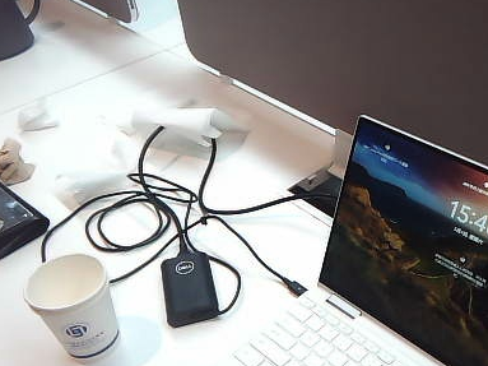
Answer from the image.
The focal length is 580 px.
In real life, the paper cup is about 11 cm long.
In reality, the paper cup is 7 cm wide.
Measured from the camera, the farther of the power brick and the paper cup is the power brick.
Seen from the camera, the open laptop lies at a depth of 53 cm.
